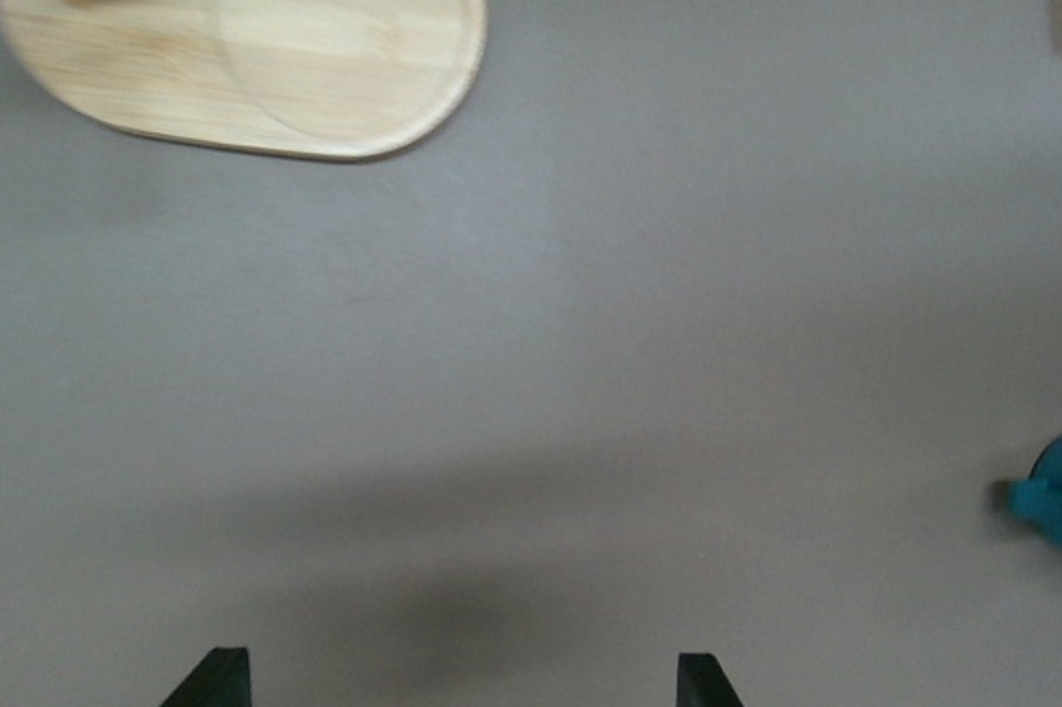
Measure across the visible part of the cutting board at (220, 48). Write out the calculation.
True size ~ 21.2 cm
Opposite edges: (13, 48), (482, 48)
Apparent size = 482 - 13 = 469 px
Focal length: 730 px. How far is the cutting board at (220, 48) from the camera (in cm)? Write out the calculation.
Depth = focal length * true size / apparent size = 730 * 21.2 / 469 = 33.0 cm
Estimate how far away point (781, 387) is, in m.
0.39
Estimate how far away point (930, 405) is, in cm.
40.3
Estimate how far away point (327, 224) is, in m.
0.35
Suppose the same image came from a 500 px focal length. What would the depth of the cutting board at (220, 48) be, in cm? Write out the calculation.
Depth = focal length * true size / apparent size = 500 * 21.2 / 469 = 22.6 cm
